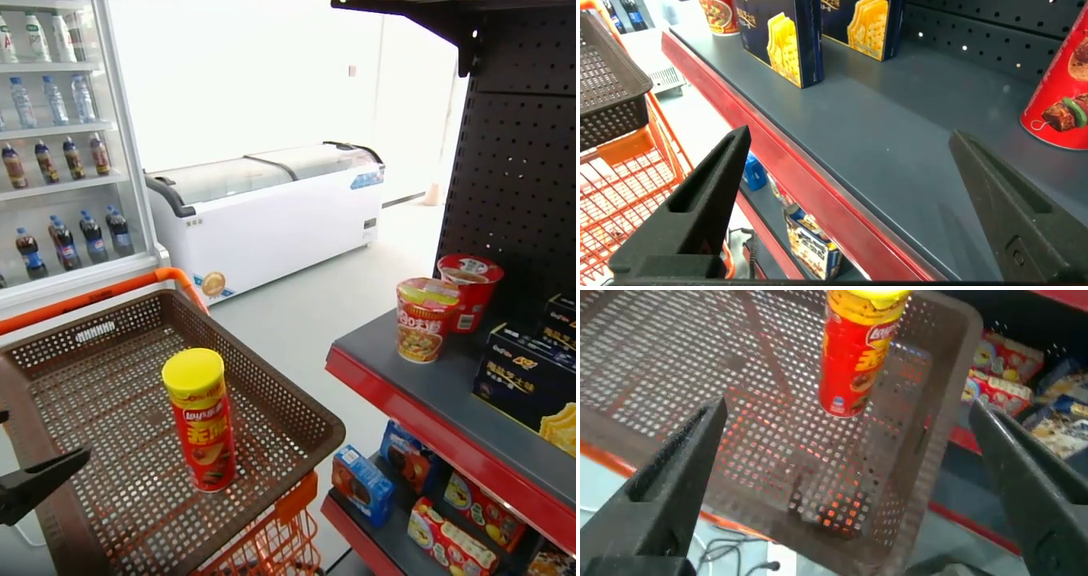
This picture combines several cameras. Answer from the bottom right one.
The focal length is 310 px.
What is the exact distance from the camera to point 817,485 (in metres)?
0.361

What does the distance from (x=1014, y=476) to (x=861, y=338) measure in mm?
181

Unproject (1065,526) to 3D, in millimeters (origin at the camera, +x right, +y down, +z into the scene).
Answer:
(58, 23, 80)

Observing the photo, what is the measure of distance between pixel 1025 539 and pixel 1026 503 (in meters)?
0.011

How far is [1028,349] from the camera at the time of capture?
68.0 cm

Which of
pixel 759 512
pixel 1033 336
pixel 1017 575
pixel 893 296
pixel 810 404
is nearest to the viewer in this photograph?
pixel 893 296

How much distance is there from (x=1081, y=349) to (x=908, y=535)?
625mm

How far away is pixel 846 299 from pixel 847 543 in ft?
0.759

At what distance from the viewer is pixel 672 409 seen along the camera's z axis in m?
0.383

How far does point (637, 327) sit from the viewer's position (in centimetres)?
42.5

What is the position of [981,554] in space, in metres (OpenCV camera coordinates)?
(0.501, 0.414, 1.088)

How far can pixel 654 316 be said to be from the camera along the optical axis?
43.6cm

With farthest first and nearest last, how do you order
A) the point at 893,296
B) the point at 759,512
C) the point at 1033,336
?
the point at 1033,336, the point at 759,512, the point at 893,296

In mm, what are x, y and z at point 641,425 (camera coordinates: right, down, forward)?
(-235, -9, 370)

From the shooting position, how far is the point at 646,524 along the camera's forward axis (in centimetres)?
7.1

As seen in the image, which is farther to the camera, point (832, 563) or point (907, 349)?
point (907, 349)

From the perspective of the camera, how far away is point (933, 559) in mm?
1088

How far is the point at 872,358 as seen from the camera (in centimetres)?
28.4

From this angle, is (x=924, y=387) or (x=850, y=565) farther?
(x=924, y=387)

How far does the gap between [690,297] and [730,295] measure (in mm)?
59

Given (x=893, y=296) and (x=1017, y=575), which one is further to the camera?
(x=1017, y=575)

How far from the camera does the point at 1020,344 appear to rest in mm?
690

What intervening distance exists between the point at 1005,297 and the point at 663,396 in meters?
0.638
